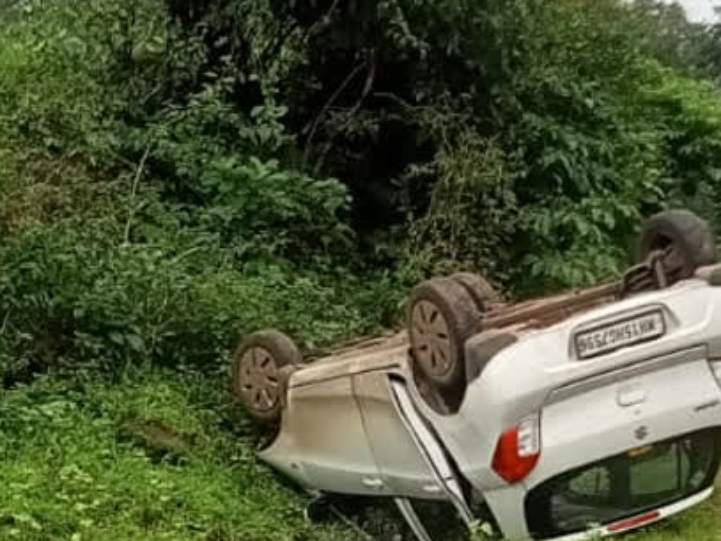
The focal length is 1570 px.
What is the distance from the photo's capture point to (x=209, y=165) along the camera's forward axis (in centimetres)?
1289

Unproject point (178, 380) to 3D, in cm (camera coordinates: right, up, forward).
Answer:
(-132, -79, 1129)

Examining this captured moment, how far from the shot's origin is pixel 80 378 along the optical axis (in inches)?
433

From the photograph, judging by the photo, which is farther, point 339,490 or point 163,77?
point 163,77

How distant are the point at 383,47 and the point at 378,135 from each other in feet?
2.69

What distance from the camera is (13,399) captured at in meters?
10.4

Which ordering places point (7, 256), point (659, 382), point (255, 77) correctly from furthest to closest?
point (255, 77), point (7, 256), point (659, 382)

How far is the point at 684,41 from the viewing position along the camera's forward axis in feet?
138

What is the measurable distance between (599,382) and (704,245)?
1.62m

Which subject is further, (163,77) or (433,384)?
(163,77)

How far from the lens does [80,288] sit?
37.1 ft

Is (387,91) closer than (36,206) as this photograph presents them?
No

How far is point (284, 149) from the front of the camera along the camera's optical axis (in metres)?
13.6

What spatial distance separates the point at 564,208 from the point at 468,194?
39.5 inches

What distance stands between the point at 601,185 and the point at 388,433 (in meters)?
6.14

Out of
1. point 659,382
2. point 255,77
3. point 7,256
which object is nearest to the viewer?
point 659,382

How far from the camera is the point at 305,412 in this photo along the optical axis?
395 inches

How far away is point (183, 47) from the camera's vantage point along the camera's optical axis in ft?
44.2

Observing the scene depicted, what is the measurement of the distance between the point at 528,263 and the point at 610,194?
4.28 ft

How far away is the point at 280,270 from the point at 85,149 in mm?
1881

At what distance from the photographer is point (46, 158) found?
12.5 m

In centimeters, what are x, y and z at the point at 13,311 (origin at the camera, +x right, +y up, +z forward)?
(-246, -29, 1110)

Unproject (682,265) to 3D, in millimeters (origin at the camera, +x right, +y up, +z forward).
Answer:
(1946, 31, 9563)
